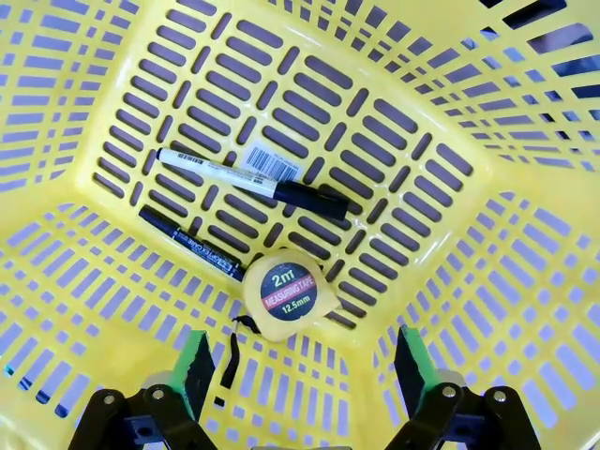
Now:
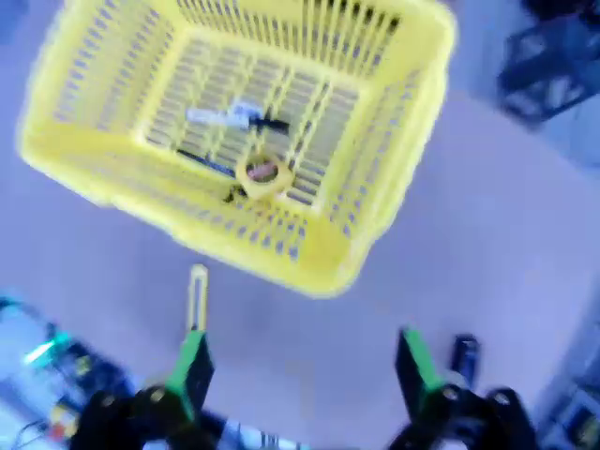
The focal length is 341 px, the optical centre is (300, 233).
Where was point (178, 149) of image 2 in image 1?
[144, 206]
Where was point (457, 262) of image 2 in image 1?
hidden
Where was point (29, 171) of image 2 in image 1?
out of view
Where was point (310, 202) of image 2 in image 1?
[354, 325]
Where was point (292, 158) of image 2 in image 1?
[340, 261]
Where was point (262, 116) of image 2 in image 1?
[299, 176]
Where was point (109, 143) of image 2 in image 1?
[26, 205]
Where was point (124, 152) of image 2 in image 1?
[53, 214]
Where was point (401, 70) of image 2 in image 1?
[599, 220]
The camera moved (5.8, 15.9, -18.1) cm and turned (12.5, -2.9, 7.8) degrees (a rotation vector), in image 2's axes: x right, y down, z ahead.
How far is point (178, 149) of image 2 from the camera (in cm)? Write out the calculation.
Same point in image 1: (144, 206)
Lens distortion: too large to triangulate
Depth ≈ 42.5 cm
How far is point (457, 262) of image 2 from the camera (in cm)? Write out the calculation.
Same point in image 1: hidden, so can't triangulate
Depth ≈ 43.1 cm
